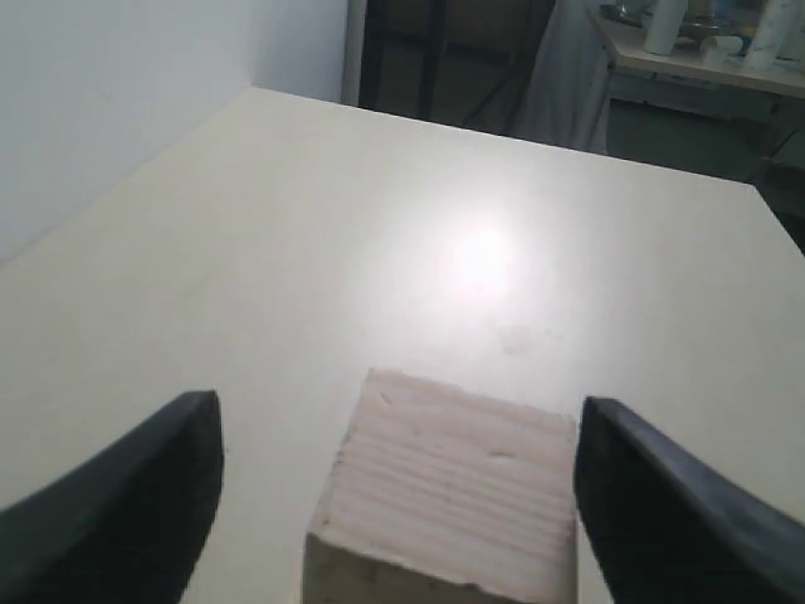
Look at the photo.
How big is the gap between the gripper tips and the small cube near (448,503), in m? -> 0.014 m
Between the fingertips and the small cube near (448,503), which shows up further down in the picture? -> the small cube near (448,503)
